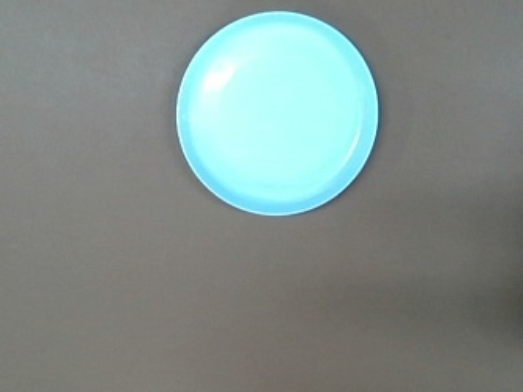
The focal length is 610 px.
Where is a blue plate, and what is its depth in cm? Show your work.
Location: (275, 99)
Edges: (277, 11), (277, 214)
Size in the image = 214 - 11 = 203 px
Physical size: about 18.5 cm
Depth = focal length * physical size / size in the image = 610 * 18.5 / 203 = 55.6 cm
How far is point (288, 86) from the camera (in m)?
0.563
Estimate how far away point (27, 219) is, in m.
0.609
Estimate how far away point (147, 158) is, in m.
0.590
